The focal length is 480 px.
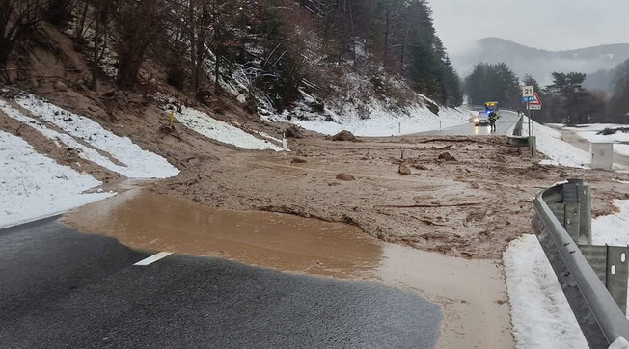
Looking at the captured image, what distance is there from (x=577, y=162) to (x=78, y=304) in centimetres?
2359

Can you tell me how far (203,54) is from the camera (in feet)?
88.2

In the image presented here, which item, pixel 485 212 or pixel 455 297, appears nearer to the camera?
pixel 455 297

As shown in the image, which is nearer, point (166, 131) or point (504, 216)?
point (504, 216)

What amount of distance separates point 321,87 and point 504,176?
106 ft

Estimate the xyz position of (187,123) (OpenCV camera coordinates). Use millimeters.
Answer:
(-5386, -2150, 20250)

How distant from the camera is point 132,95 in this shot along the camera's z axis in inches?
773

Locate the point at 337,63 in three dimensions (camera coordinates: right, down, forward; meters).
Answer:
(2.42, -11.90, 50.94)

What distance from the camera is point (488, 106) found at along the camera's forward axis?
6178cm

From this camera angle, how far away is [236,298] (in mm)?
4664

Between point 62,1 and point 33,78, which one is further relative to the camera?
point 62,1

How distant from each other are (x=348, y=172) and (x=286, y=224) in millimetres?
6620

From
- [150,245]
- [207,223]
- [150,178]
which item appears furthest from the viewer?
[150,178]

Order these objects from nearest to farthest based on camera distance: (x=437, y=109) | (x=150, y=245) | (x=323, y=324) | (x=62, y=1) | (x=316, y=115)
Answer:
(x=323, y=324) → (x=150, y=245) → (x=62, y=1) → (x=316, y=115) → (x=437, y=109)

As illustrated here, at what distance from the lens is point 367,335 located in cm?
393

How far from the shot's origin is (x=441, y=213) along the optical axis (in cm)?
860

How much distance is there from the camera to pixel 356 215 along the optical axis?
8180 millimetres

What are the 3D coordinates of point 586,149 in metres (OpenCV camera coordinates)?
(21.92, -1.99, 38.50)

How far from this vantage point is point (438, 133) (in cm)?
3647

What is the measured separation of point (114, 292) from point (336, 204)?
5.03 metres

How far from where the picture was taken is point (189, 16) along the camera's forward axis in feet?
83.5

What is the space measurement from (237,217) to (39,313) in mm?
4156

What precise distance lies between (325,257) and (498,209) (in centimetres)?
410
